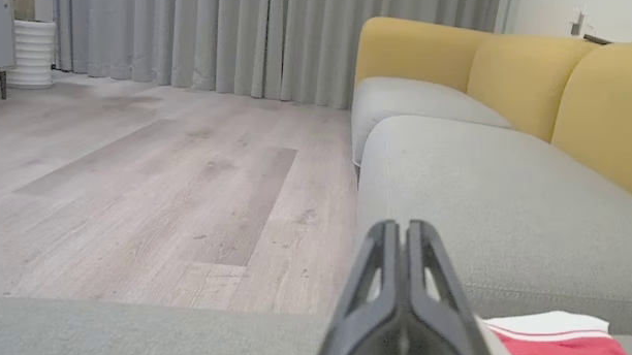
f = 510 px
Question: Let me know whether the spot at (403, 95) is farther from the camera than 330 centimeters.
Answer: no

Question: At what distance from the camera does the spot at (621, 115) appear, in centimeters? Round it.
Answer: ~116 centimeters

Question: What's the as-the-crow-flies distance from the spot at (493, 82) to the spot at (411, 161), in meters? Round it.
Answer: ~1.45 meters

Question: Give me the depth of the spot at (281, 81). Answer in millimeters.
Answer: ~3665 millimeters

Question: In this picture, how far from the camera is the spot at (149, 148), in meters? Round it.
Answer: ~2.15 meters

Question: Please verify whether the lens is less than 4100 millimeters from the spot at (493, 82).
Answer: yes

